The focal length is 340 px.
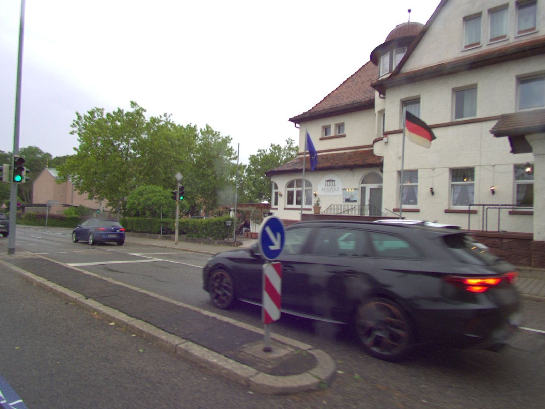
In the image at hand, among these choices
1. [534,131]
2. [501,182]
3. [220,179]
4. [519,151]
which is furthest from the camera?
[220,179]

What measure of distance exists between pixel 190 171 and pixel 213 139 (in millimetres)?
5409

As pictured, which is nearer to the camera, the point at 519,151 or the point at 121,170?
the point at 519,151

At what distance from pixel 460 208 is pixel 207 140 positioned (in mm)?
29297

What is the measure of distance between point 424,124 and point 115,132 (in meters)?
26.8

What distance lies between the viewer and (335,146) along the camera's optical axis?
73.0 ft

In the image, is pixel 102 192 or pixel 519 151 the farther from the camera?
pixel 102 192

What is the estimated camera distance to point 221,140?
119 ft

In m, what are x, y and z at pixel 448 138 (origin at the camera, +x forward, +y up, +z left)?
(15.45, 2.83, -7.81)

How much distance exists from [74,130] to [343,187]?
24.1 meters

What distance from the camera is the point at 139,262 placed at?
38.0ft

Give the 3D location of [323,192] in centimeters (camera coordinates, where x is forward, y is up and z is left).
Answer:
(2046, 73, -301)

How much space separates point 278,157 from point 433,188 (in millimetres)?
41429

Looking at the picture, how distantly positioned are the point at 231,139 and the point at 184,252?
21.7m

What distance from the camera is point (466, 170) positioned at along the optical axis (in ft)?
50.4

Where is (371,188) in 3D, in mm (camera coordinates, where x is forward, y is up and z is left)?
(18495, 825, -5313)

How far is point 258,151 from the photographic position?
58.4 metres

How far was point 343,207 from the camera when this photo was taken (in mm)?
19510

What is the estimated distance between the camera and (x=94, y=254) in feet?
44.6

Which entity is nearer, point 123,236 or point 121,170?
point 123,236

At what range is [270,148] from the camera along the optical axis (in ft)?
190

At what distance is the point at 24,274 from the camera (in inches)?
295

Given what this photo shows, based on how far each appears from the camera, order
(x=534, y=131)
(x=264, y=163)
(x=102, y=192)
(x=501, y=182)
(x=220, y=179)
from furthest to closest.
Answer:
1. (x=264, y=163)
2. (x=220, y=179)
3. (x=102, y=192)
4. (x=501, y=182)
5. (x=534, y=131)
